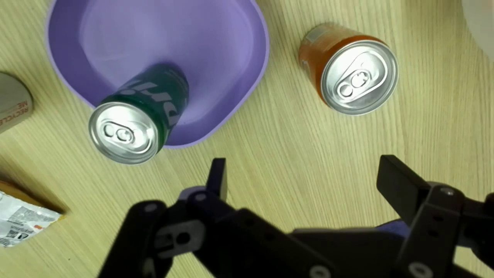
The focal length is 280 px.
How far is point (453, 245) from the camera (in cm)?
8.2
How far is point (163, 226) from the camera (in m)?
0.104
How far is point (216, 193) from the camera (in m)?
0.125
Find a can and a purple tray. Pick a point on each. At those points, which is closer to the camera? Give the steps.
Can: at (347, 60), depth ≈ 19.4 cm
Purple tray: at (112, 37), depth ≈ 28.4 cm
Depths: 19.4 < 28.4
Closer to the camera: can
